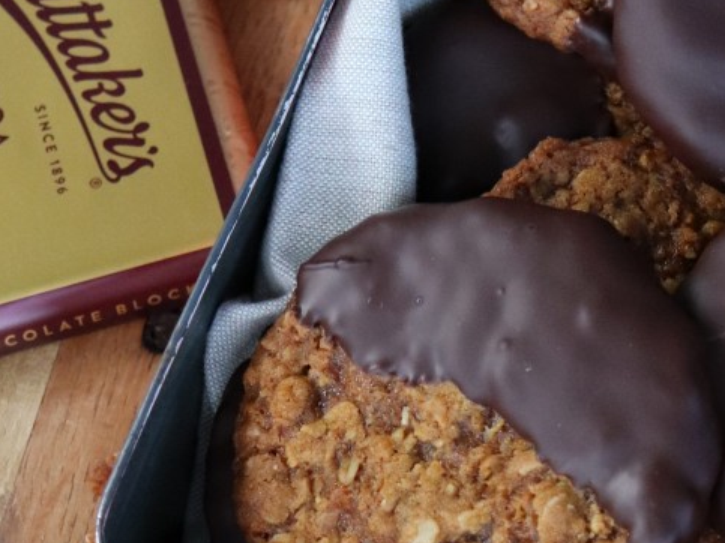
- Work out how far the spot at <568, 284> is from the chocolate-dipped biscuit seen at <479, 432>. Answer in centimeters.
- about 2.7 cm
- What distance separates the chocolate-dipped biscuit seen at <479, 432> from the camera, in centimeters?
- about 35.6 cm
- Checking: how far is the spot at <332, 314> from my camera right now, in centimeters?
- about 36.4 cm
- Estimate how far from the lens the spot at <568, 284> is. Answer in centimeters.
- about 35.1 cm
- Using depth, how far is the spot at <572, 222> from the spot at <332, 314>, in centimeters?
- about 4.2 cm
- What depth does the camera see the spot at <323, 156> at, in centimeters?
- about 38.8 cm
- If I'm looking through this camera, how far away is the spot at <572, 222>, in centimeters?
- about 35.6 cm
